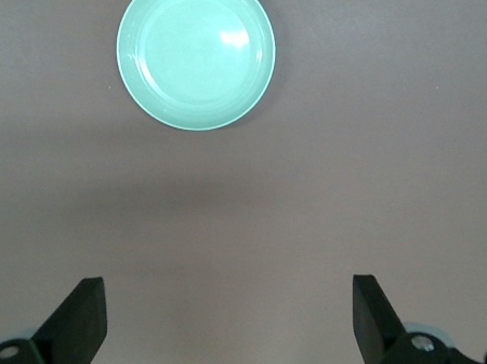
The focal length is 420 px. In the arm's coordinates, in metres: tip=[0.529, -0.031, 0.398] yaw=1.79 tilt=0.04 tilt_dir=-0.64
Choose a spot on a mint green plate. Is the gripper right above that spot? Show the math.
Mint green plate: pixel (196, 50)
Going straight down, the gripper lands at: (255, 132)
Offset right in the image ~ -0.074 m
Offset up in the image ~ 0.110 m
Image right, in the arm's axes = (cos(yaw), sin(yaw)) = (cos(1.79), sin(1.79)) = (-0.217, 0.976)
Image up, in the arm's axes = (-sin(yaw), cos(yaw)) = (-0.976, -0.217)
Move = offset right * image right + offset up * image up = -0.074 * (-0.217, 0.976) + 0.110 * (-0.976, -0.217) = (-0.091, -0.096) m
Goal = tip + move = (0.529, -0.031) + (-0.091, -0.096) = (0.438, -0.127) m
Length of the move = sqrt((-0.091)**2 + (-0.096)**2) = 0.132 m
Lined up (within 0.02 m)? 0.132 >= 0.02, so no
